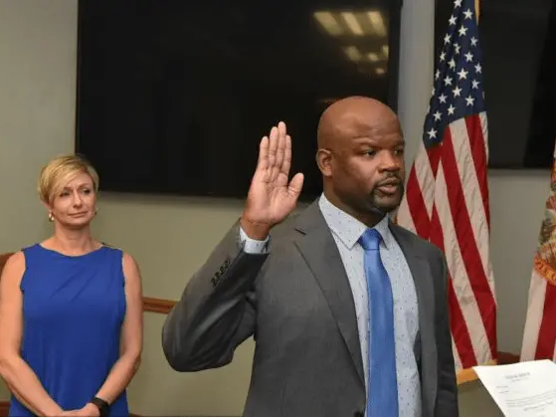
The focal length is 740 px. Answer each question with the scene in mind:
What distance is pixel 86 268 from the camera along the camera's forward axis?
237 cm

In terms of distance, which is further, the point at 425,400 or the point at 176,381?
the point at 176,381

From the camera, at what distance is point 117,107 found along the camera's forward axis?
382 cm

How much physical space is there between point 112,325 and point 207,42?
1731mm

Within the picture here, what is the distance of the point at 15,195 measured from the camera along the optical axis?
13.1ft

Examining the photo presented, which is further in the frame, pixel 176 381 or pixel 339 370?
pixel 176 381

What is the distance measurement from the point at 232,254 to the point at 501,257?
74.8 inches

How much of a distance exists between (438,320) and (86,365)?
1200mm

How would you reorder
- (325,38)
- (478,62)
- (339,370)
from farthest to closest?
(325,38) > (478,62) > (339,370)

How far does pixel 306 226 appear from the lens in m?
1.62

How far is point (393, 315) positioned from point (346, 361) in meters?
0.16

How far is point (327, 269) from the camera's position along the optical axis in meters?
1.54

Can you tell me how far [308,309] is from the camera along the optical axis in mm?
1484

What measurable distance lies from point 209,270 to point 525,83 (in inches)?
75.9

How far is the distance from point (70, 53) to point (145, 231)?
106 centimetres

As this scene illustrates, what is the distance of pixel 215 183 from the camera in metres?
3.60

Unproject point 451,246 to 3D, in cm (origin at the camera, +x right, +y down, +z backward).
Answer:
(63, 14, -269)

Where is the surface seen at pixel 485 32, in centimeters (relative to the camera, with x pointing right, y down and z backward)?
(82, -70, -294)

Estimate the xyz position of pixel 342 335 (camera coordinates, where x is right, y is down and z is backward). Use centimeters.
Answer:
(13, 25, -147)

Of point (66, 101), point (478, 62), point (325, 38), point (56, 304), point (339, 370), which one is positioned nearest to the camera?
point (339, 370)

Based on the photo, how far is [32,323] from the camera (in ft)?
7.49

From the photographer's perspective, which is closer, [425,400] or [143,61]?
[425,400]

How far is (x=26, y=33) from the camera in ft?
13.0
